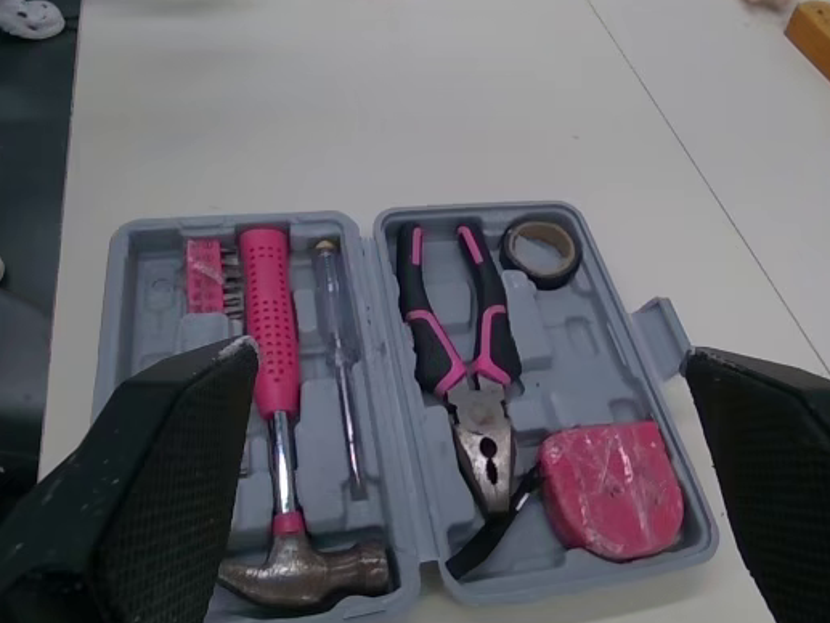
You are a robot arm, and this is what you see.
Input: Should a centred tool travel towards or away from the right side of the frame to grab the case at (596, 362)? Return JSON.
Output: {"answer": "towards"}
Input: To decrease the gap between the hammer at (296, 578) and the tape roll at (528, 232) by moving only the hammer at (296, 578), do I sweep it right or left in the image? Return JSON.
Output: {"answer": "right"}
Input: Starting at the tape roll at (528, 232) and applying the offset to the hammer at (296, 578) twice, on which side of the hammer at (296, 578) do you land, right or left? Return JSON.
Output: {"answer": "left"}
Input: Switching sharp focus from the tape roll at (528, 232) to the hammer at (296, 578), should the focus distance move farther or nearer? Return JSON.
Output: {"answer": "nearer"}
